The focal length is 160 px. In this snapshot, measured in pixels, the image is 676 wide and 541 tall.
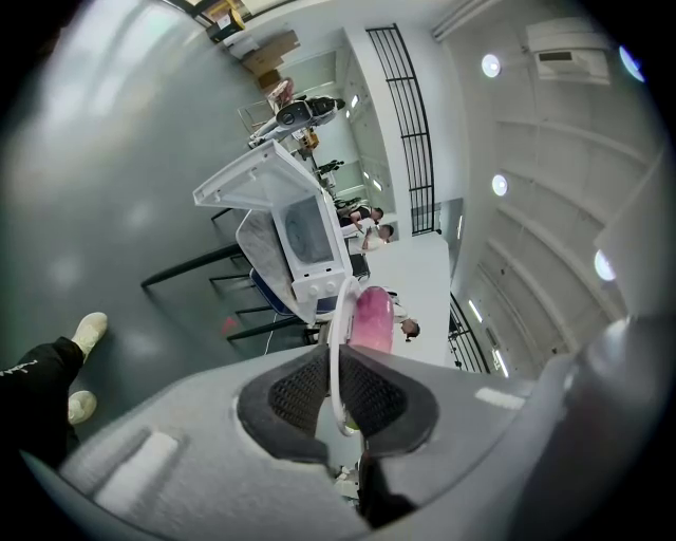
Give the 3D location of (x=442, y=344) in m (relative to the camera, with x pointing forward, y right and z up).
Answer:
(2.825, 2.225, -1.582)

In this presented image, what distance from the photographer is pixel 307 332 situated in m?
2.245

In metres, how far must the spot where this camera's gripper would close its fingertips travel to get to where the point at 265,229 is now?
0.615

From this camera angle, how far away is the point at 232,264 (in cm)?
128.9

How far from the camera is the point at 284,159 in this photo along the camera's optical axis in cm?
29.7

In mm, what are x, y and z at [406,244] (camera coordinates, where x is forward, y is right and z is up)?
(4711, 2173, 797)

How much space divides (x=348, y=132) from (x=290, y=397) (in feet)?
19.596

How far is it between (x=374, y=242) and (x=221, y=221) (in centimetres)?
231.5

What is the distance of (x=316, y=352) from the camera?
0.310 feet

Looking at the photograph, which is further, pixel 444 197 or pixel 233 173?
pixel 444 197

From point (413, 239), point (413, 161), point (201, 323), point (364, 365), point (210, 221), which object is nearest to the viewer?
point (364, 365)

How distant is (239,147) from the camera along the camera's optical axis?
1614mm

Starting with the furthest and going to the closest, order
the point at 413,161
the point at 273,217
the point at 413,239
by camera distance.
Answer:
1. the point at 413,239
2. the point at 413,161
3. the point at 273,217

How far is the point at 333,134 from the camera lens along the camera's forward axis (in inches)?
162.94

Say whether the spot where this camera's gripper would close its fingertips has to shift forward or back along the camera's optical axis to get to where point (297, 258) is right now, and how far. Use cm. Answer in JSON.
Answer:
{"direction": "forward", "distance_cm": 59.5}

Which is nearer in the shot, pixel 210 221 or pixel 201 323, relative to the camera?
pixel 201 323

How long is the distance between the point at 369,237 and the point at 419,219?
3028mm

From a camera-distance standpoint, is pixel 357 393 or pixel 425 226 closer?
pixel 357 393

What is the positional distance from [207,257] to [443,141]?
531.1 cm

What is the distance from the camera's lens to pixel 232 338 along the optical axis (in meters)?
1.027

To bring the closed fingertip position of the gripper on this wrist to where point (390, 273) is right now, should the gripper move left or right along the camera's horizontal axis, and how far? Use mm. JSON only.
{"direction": "right", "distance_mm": 1463}

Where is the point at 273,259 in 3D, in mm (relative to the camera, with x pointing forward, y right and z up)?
(611, -253, 43)

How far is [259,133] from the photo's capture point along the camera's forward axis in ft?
5.973

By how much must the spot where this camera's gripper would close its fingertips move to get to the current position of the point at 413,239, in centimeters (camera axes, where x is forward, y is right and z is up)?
(467.2, 246.5, 104.4)

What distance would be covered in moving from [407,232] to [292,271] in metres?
5.147

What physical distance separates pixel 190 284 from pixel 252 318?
2.100ft

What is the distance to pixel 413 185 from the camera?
3989mm
